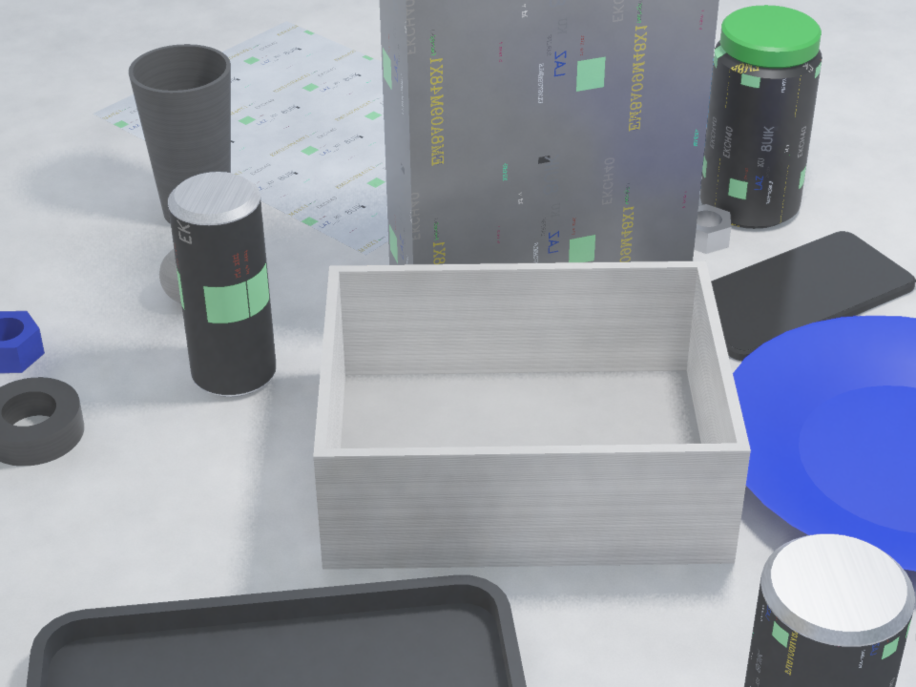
How far away from the viewer does the phone @ [804, 289] sit in metres? -> 1.071
How far away from the viewer does the cup @ [183, 116] sit in metres? -> 1.081
How far away from the viewer does the surface at [470, 361] sit in metres? -> 1.005
How far away from the viewer does the surface at [442, 246] sit in metres? -> 1.001
